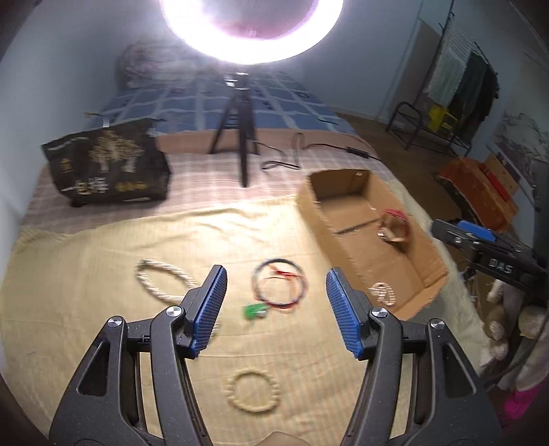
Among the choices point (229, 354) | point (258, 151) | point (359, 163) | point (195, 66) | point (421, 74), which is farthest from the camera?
point (421, 74)

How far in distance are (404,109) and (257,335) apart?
2.33 meters

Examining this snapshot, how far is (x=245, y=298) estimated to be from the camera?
25.3 centimetres

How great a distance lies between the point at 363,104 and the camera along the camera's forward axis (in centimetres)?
174.9

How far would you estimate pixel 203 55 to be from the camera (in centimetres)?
75.4

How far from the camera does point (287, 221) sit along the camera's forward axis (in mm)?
346

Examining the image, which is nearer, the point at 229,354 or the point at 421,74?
the point at 229,354

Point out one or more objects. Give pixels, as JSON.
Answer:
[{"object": "thin red-and-black cord hoop", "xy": [280, 286]}, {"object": "yellow striped bedspread", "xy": [68, 308]}]

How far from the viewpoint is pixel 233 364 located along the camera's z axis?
19.6 centimetres

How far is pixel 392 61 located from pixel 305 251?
214.0 centimetres

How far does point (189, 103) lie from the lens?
63.7cm

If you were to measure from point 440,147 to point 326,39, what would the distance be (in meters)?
2.03

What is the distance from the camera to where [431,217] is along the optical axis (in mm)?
1028

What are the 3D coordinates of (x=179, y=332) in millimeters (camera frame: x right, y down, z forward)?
(-36, 45, 66)

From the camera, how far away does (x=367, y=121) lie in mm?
1813

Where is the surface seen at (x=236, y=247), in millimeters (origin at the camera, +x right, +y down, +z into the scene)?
(-54, 44, 297)

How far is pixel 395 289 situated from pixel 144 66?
121.8 cm

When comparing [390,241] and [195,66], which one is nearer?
[390,241]
